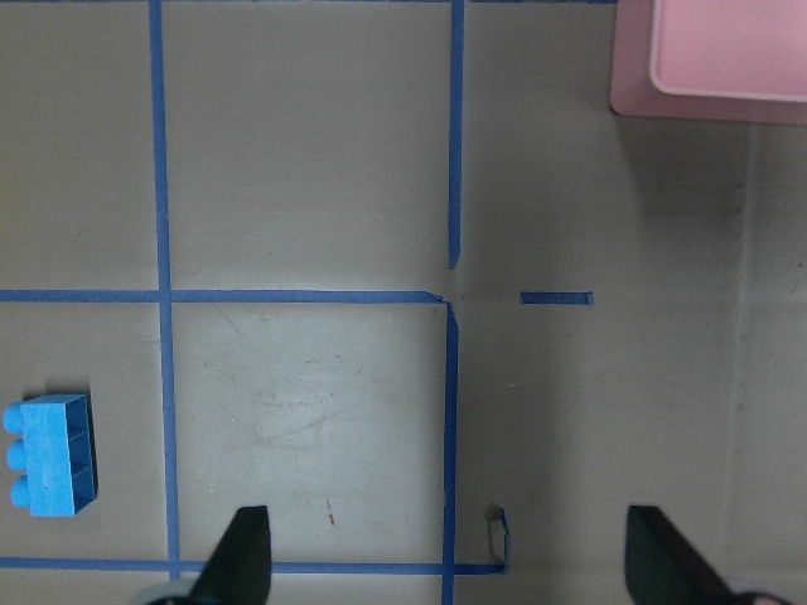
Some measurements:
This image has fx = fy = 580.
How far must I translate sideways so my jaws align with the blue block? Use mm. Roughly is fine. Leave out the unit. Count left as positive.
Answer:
+297
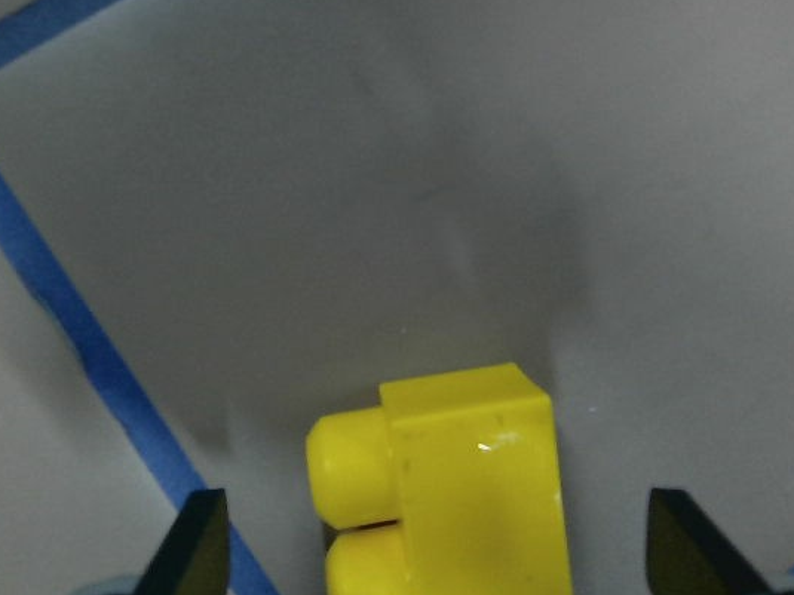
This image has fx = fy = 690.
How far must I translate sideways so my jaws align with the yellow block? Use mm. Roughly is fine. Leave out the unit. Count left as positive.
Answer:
-2
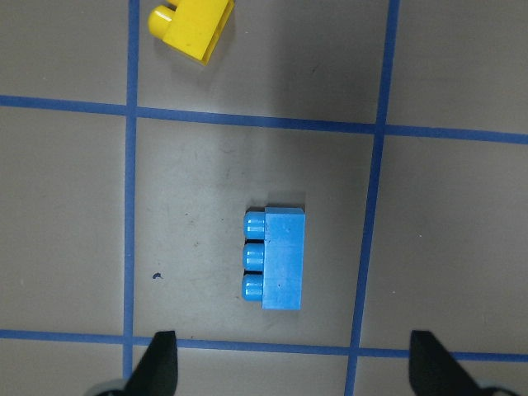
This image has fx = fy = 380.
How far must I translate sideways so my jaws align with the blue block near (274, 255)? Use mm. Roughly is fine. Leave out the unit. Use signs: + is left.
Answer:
+6
